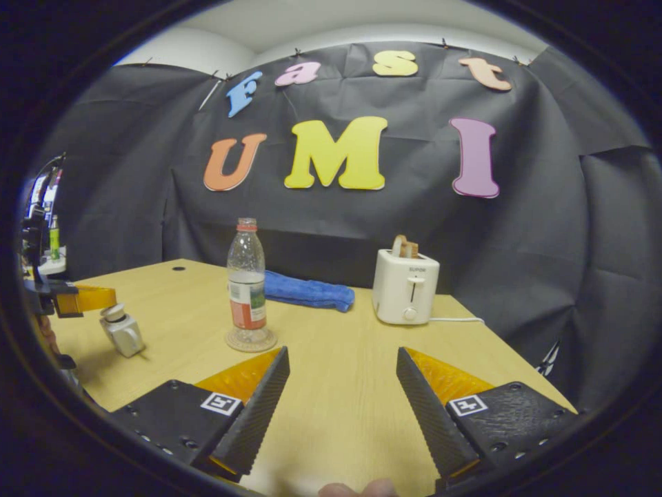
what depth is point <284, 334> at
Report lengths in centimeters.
The camera is 39.2 centimeters from point <284, 334>.
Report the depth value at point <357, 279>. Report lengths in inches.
27.6 inches or so.
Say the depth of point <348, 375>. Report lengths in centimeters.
I'd estimate 27.2 centimeters.
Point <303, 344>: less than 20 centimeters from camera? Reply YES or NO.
NO
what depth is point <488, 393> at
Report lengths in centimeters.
Estimated at 5.7 centimeters.
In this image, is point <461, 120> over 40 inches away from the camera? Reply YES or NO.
NO
